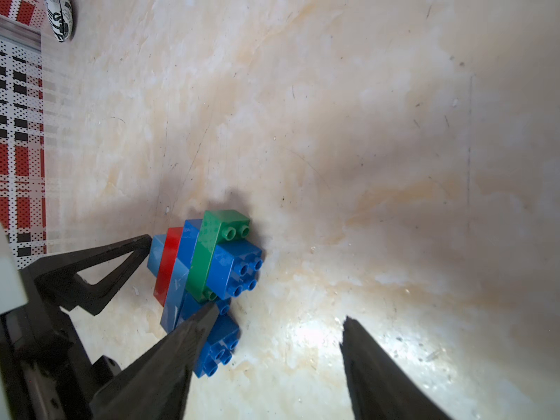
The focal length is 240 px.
pixel (66, 155) camera range (cm) ... 44.0
camera proximity pixel (168, 391) vs pixel (382, 182) ... pixel (168, 391)
pixel (400, 32) depth estimate (cm) ... 13.3
pixel (236, 153) camera depth (cm) ... 19.8
camera depth of pixel (483, 81) (cm) ... 11.5
